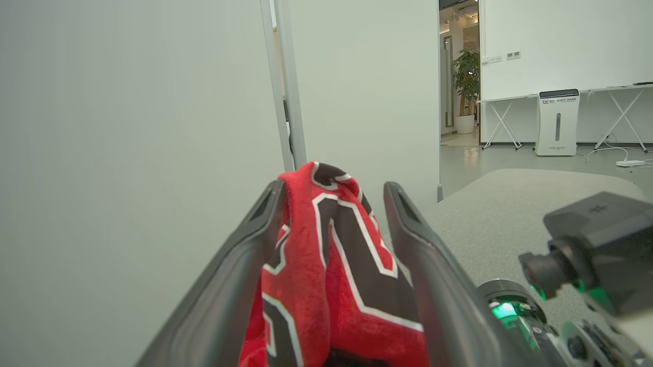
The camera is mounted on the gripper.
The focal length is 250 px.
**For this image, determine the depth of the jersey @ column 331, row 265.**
About 0.097 meters.

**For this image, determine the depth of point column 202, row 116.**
About 0.558 meters.

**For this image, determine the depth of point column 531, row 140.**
About 3.255 meters.

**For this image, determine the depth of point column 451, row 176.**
About 2.578 meters.

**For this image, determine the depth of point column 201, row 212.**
About 0.578 meters.

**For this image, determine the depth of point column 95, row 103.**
About 0.429 meters.

